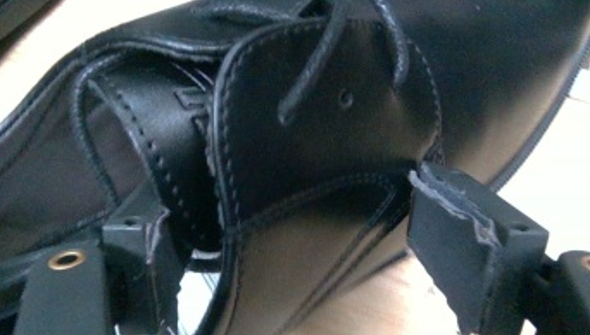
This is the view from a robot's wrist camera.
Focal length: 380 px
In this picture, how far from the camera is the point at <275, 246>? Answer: It's roughly 7.8 centimeters from the lens.
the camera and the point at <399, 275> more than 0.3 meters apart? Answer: Nope.
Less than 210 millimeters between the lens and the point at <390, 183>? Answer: Yep.
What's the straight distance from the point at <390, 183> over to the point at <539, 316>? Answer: 3.9 centimeters or so.
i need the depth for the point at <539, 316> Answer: It's 6.8 centimeters away.
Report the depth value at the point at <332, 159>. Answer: I'd estimate 8.2 centimeters.
